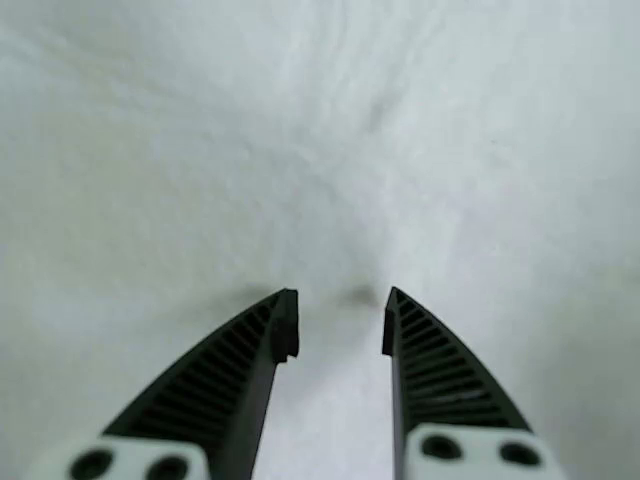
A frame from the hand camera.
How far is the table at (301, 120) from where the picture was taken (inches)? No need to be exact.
Estimated at 5 inches.

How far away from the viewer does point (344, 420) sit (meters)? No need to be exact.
Its depth is about 0.13 meters.

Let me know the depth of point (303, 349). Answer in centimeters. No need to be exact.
Point (303, 349) sits about 13 centimeters away.

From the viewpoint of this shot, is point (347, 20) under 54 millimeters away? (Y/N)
N

